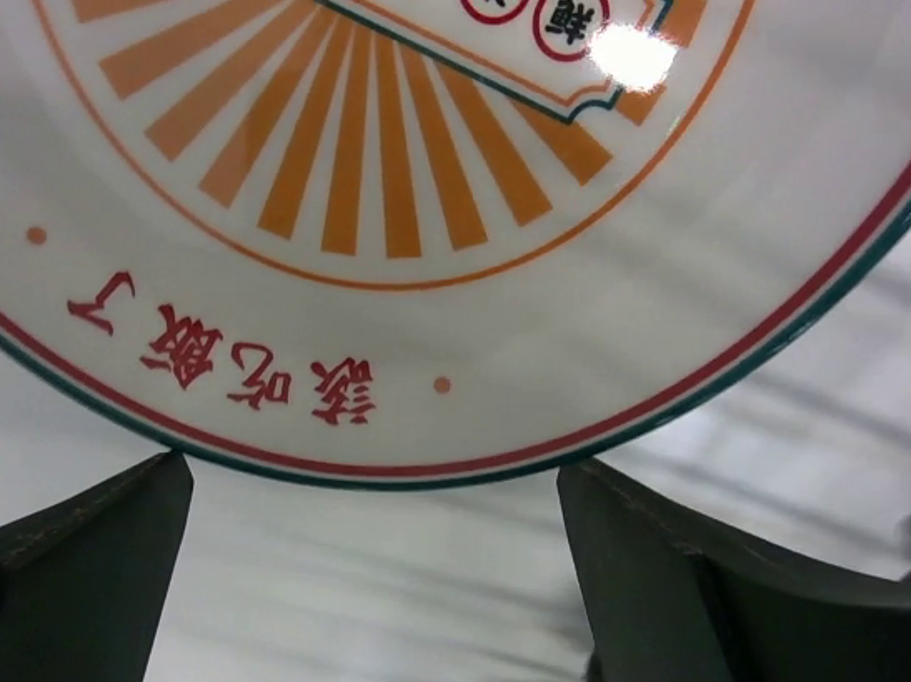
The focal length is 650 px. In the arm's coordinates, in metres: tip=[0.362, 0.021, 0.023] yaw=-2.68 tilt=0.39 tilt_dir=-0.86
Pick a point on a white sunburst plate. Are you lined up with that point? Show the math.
White sunburst plate: at (372, 237)
Going straight down, the gripper lands at: (372, 454)
Error right in the picture ≈ 0.000 m
Error up in the picture ≈ 0.050 m
Picture right, in the arm's axes = (cos(yaw), sin(yaw)) = (cos(-2.68), sin(-2.68)) = (-0.895, -0.445)
Picture up, in the arm's axes = (-sin(yaw), cos(yaw)) = (0.445, -0.895)
Move = error right × picture right + error up × picture up = 0.000 × (-0.895, -0.445) + 0.050 × (0.445, -0.895) = (0.022, -0.045) m
Goal = tip + move = (0.362, 0.021) + (0.022, -0.045) = (0.384, -0.024) m
Length of the move = √(0.022² + (-0.045)²) = 0.050 m
Lined up (within 0.02 m)? 0.050 ≥ 0.02, so no
